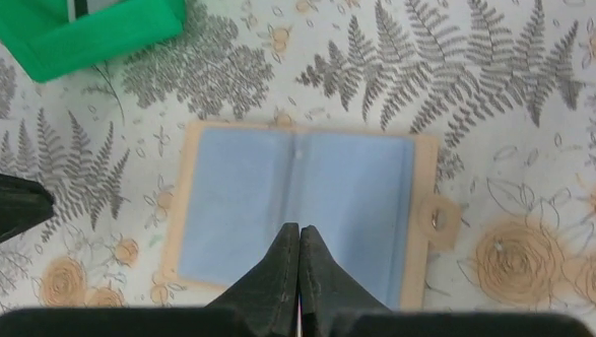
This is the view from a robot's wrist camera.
[request] Say how far pixel [168, 277] is from pixel [342, 279].
[a] 36.5 centimeters
[b] 21.2 centimeters
[reply] [b]
[request] Would you say pixel [400, 279] sits under 43 centimeters away from the camera?
[a] No
[b] Yes
[reply] [b]
[request] What depth would a depth sensor at the camera report for pixel [342, 279]?
[a] 9.5 centimeters
[b] 6.6 centimeters
[c] 13.6 centimeters
[reply] [a]
[request] If I'm looking through this camera, how far away is pixel [257, 279]?
[a] 9.4 centimeters
[b] 5.8 centimeters
[c] 3.5 centimeters
[reply] [a]
[request] Please determine how far apart pixel [400, 279] and pixel [94, 21] are.
[a] 49.5 centimeters
[b] 24.8 centimeters
[reply] [b]
[request] Is pixel [94, 21] in excess of 70 centimeters from the lens?
[a] No
[b] Yes
[reply] [a]
